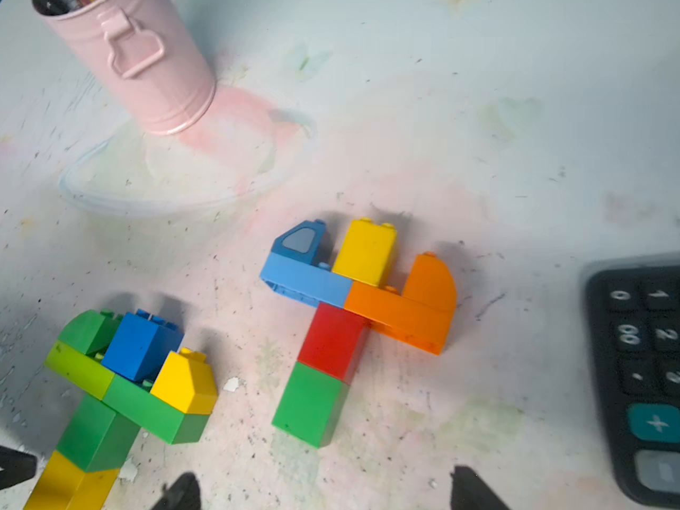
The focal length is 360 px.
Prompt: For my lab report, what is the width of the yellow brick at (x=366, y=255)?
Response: 1.4 in

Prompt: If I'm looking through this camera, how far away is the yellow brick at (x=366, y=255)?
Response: 9.5 in

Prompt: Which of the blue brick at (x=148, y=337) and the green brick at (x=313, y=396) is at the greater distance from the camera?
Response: the blue brick

